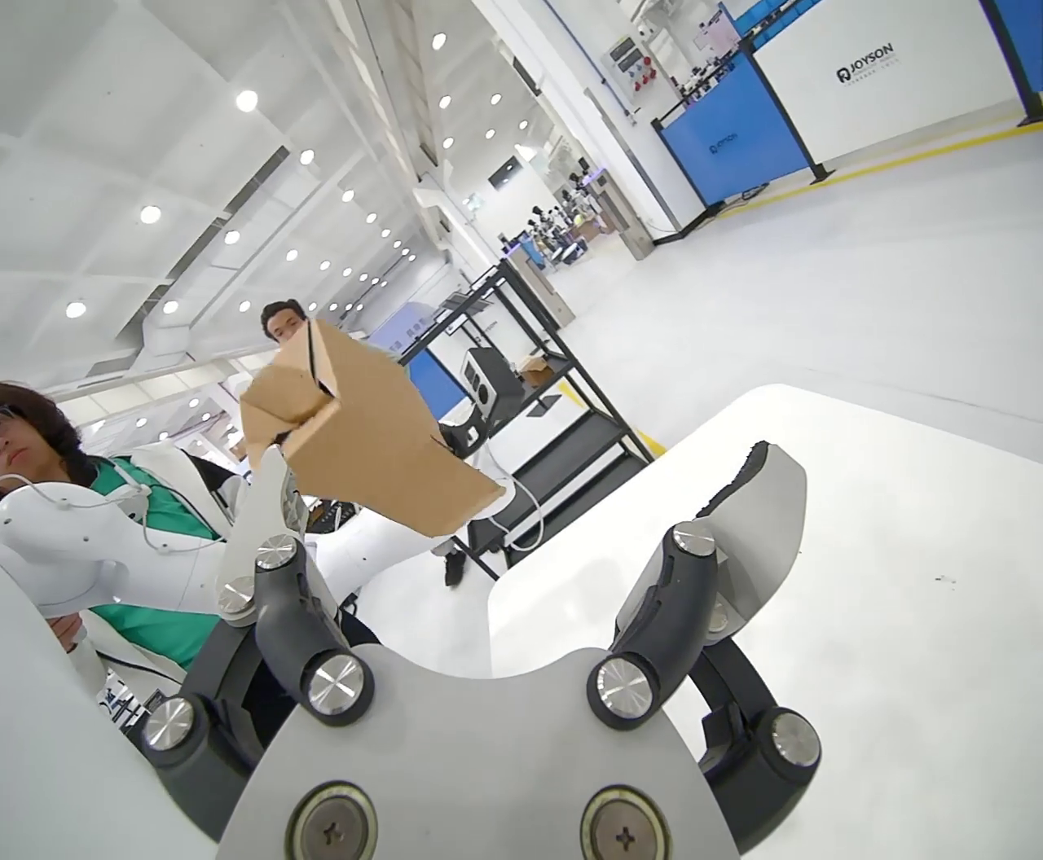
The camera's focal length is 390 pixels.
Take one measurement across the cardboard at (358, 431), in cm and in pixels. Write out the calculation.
Actual span ≈ 19.8 cm
Edges: (256, 377), (492, 501)
Span in pixels = √((492 − 256)² + (501 − 377)²) = 267 px
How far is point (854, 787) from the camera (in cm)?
23.0
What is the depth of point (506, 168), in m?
5.55
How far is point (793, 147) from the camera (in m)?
2.68
